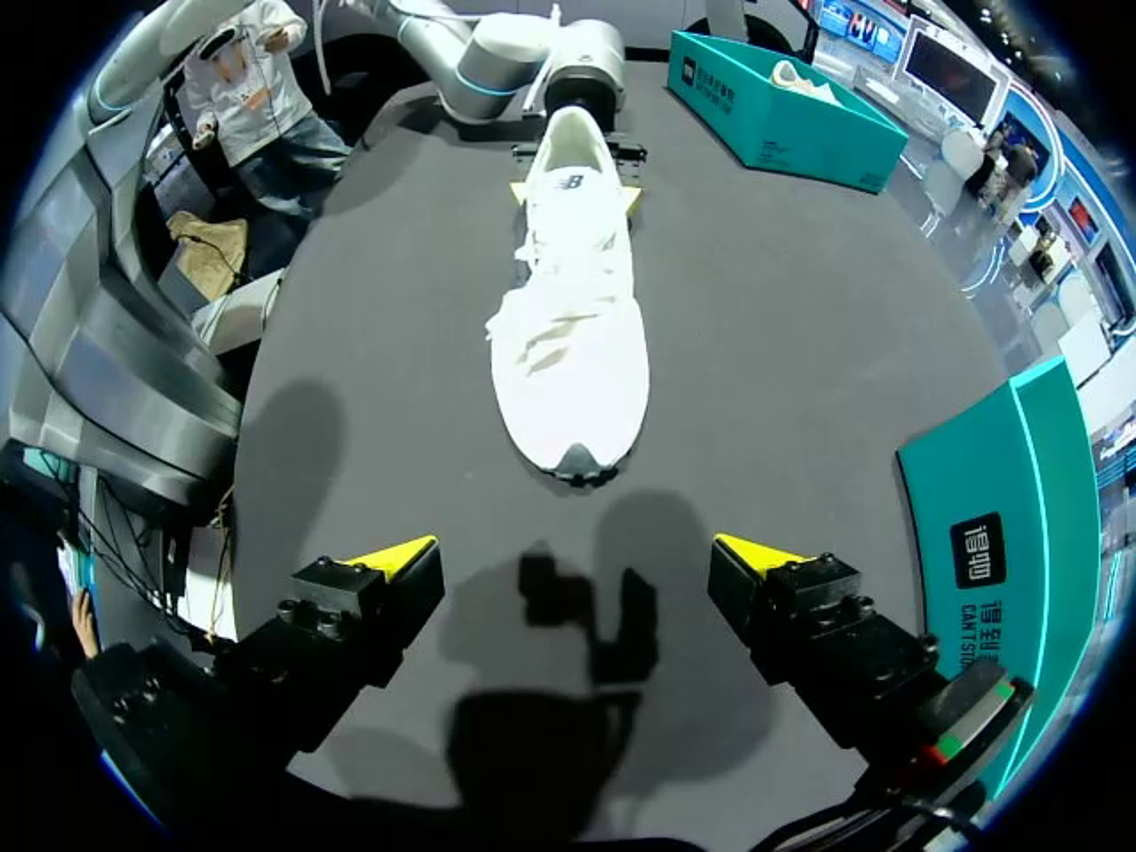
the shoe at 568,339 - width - 8 cm
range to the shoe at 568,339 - 21 cm
